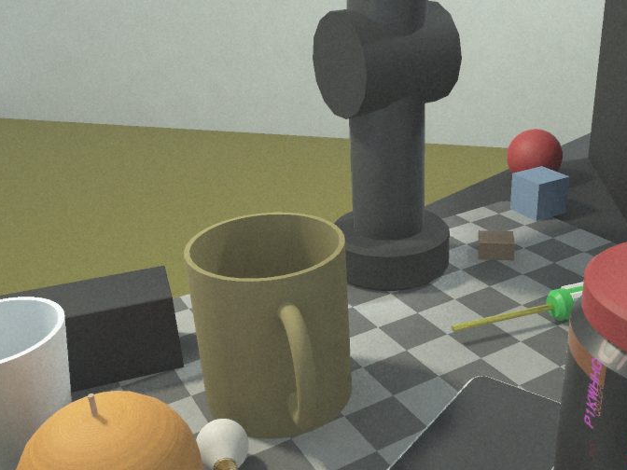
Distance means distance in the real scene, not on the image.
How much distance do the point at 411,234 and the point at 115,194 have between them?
8.089ft

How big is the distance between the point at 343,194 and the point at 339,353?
2297mm

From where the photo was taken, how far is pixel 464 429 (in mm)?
361

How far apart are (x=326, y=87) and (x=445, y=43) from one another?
0.090 m

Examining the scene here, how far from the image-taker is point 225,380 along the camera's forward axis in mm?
370

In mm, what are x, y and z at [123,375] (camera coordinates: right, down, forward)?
(-119, 88, 434)

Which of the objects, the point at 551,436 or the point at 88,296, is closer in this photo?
the point at 551,436

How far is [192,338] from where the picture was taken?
47.7 centimetres

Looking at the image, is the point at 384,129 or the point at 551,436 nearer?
the point at 551,436

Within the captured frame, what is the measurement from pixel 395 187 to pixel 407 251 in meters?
0.048

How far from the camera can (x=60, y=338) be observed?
0.352 metres

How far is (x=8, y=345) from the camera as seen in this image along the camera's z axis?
0.387 m

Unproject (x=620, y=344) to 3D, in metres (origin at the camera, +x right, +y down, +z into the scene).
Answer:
(0.100, 0.036, 0.220)

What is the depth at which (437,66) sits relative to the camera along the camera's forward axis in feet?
1.541

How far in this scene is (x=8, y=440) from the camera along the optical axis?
0.348m

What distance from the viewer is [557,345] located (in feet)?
1.441
